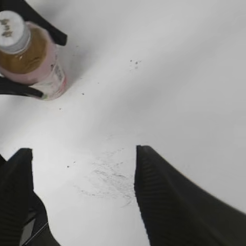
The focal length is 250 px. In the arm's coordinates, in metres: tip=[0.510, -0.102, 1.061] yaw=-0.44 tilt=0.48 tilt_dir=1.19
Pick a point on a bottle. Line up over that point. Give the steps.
Bottle: at (31, 59)
Going straight down, the gripper lands at: (86, 138)
Offset right in the image ~ -0.049 m
Offset up in the image ~ 0.081 m
Image right, in the arm's axes = (cos(yaw), sin(yaw)) = (cos(-0.44), sin(-0.44)) = (0.905, -0.426)
Image up, in the arm's axes = (-sin(yaw), cos(yaw)) = (0.426, 0.905)
Move = offset right * image right + offset up * image up = -0.049 * (0.905, -0.426) + 0.081 * (0.426, 0.905) = (-0.010, 0.094) m
New position = tip + move = (0.510, -0.102) + (-0.010, 0.094) = (0.500, -0.008) m
Distance to move = sqrt((-0.010)**2 + 0.094**2) = 0.095 m
Already lined up (within 0.02 m)? 0.095 >= 0.02, so no
